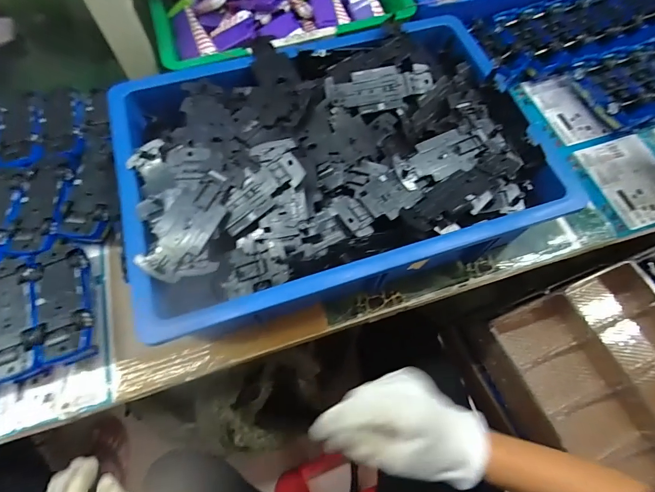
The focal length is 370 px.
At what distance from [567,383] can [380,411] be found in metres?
0.487

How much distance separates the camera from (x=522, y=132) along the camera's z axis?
404 mm

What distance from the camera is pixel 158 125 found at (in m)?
0.452

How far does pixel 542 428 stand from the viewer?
0.546 m

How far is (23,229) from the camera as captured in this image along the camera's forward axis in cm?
43.7

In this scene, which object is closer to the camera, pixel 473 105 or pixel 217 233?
pixel 217 233

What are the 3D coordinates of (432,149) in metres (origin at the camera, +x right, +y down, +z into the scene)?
(0.116, -0.107, 0.406)

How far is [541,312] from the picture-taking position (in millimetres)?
638

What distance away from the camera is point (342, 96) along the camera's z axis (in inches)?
16.31

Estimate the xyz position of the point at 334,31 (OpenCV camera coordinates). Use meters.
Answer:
(0.010, -0.302, 0.520)

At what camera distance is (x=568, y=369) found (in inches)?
24.75

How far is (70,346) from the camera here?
370 millimetres

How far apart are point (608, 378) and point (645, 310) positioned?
18.5 centimetres

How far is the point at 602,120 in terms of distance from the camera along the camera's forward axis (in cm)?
55.0

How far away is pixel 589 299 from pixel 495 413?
0.928 ft

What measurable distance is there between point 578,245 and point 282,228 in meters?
0.389

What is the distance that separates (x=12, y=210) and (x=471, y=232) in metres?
0.525

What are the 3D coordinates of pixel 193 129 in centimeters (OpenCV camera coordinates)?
(-14.1, -12.3, 39.1)

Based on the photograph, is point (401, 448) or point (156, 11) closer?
point (401, 448)

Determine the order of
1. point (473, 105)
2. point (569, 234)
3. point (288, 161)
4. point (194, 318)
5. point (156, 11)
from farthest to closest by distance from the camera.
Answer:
point (156, 11)
point (569, 234)
point (473, 105)
point (288, 161)
point (194, 318)

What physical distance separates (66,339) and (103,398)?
2.93 inches

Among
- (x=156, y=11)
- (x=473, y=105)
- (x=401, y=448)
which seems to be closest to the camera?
(x=401, y=448)

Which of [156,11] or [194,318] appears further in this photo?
[156,11]
